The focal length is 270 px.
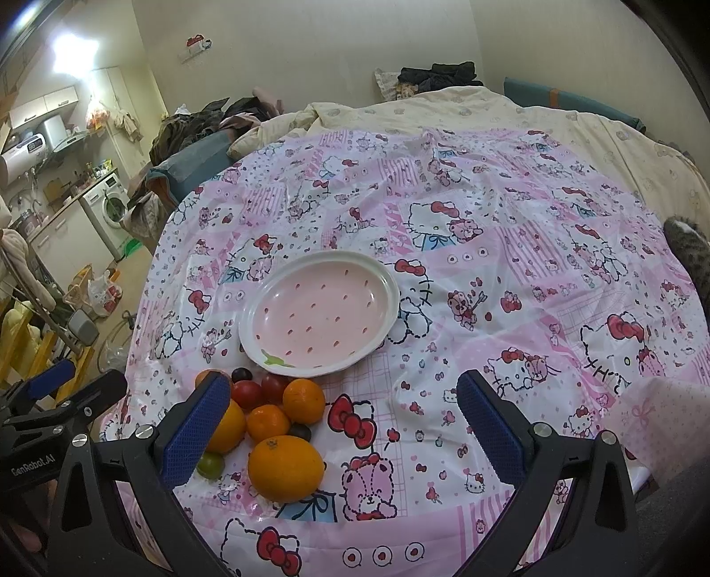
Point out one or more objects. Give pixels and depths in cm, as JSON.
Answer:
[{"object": "cream duvet", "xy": [488, 111], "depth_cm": 82.5}, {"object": "small green fruit", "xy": [210, 465], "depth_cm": 20.2}, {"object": "empty pink plate", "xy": [382, 275], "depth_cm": 34.4}, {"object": "cloth", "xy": [510, 249], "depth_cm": 32.2}]

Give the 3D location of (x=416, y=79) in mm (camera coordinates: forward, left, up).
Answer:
(1125, -400, 1195)

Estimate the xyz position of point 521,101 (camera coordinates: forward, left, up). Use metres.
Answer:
(0.872, -0.868, 0.951)

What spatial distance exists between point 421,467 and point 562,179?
2.102 ft

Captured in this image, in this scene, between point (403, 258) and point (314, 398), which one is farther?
point (403, 258)

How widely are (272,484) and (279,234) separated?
41.9cm

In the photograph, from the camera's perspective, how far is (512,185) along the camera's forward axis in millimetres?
438

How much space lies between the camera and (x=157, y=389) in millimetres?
284

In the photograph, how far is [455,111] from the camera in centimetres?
90.5

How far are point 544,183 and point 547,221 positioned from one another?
18.2 centimetres

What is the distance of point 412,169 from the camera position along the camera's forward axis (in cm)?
53.7

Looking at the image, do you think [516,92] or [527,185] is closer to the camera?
[527,185]

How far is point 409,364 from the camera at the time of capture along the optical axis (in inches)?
9.97

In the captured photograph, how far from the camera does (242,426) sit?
23.2cm

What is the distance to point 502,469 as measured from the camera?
6.2cm

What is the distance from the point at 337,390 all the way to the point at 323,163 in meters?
0.572

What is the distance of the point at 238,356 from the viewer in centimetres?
31.2

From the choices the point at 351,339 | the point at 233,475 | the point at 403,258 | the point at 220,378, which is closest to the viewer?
the point at 220,378
